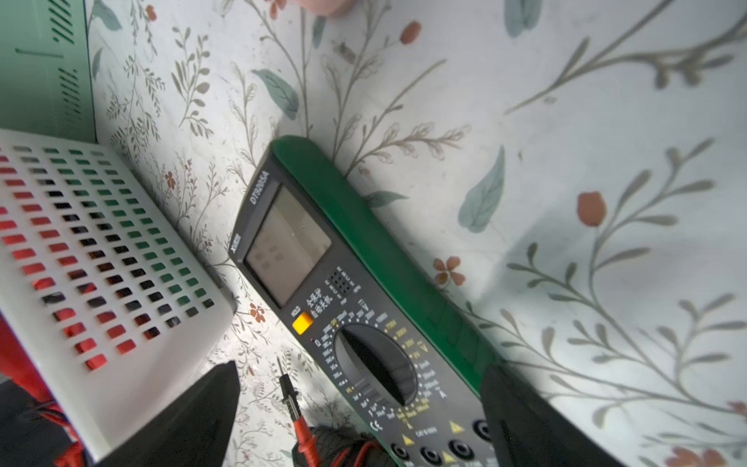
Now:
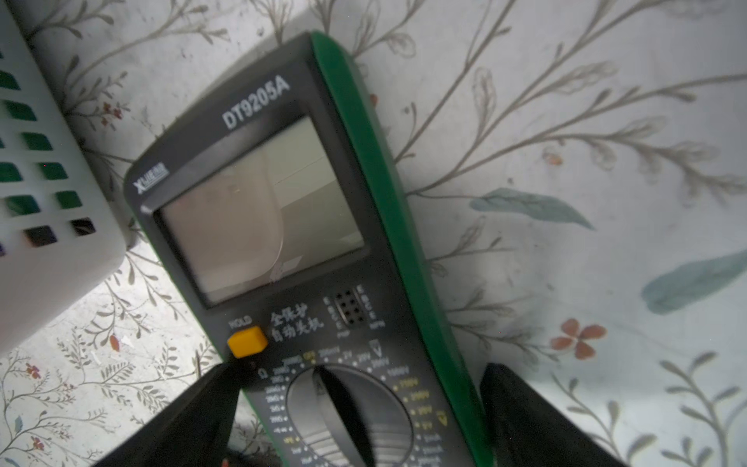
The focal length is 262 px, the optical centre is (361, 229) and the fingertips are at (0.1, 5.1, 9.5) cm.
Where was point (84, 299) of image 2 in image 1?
[229, 347]
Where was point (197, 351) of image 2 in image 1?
[283, 361]
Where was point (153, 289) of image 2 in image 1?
[252, 330]
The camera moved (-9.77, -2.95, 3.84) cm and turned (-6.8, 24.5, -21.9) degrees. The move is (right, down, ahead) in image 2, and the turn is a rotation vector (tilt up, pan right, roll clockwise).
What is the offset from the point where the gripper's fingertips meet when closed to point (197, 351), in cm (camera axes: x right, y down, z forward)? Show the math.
Match in image 1: (283, 361)
Lens distortion: small
Corrected for the turn = (283, 361) rotated by (6.8, -24.5, 21.9) degrees = (89, 286)
Parallax in x = 89 - 197 = -108 px
Pixels from centre = 89 - 361 = -272 px
Depth = (focal length · move right - pixels from centre · move ahead) / parallax = (262 · (-9.77) - (-272) · 3.84) / (-108) = (-2559.74 - (-1044.48)) / (-108) = -1515.26 / (-108) = 14.0 cm
Right of the camera ≈ -8.7 cm
Down from the camera ≈ 6.2 cm
From the fingertips = (right, down, depth) - fingertips = (-8.7, 6.2, 14.0) - (0.1, 5.1, 9.5) = (-8.8, 1.1, 4.5) cm
Would the fingertips close on that exact spot? no
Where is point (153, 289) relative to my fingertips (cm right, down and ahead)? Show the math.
Match in image 1: (252, 330)
Lens distortion: small
Corrected for the turn = (252, 330) rotated by (6.8, -24.5, 21.9) degrees = (49, 238)
Parallax in x = 49 - 153 = -104 px
Pixels from centre = 49 - 361 = -312 px
Depth = (focal length · move right - pixels from centre · move ahead) / parallax = (262 · (-9.77) - (-312) · 3.84) / (-104) = (-2559.74 - (-1198.08)) / (-104) = -1361.66 / (-104) = 13.1 cm
Right of the camera ≈ -10.4 cm
Down from the camera ≈ 2.8 cm
From the fingertips = (right, down, depth) - fingertips = (-10.4, 2.8, 13.1) - (0.1, 5.1, 9.5) = (-10.5, -2.3, 3.6) cm
Would the fingertips close on that exact spot? no
